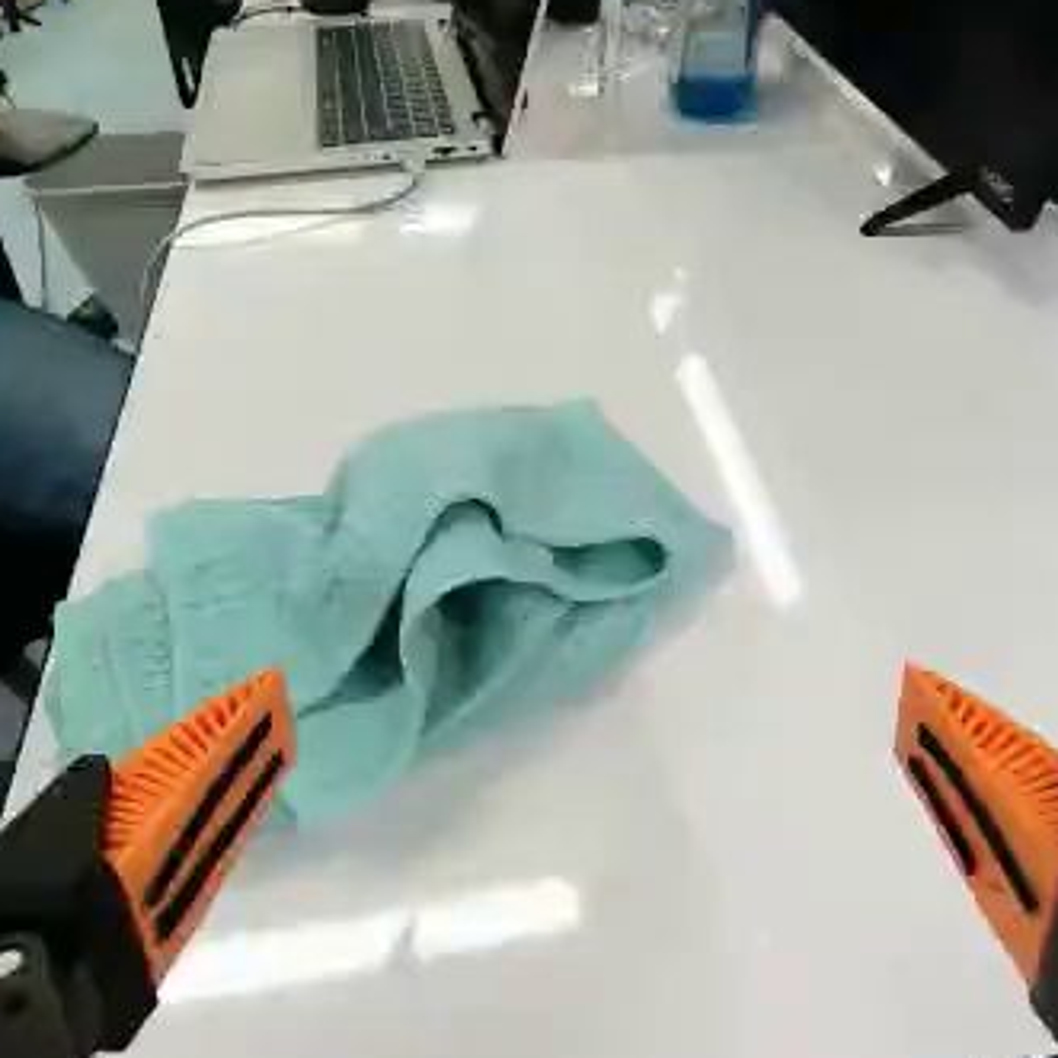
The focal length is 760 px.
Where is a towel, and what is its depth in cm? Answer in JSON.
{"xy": [484, 557], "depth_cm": 23.4}
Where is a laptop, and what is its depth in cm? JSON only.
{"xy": [321, 94], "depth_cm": 61.9}
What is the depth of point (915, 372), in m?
0.40
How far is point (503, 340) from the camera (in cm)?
41.9
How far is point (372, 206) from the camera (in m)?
0.52
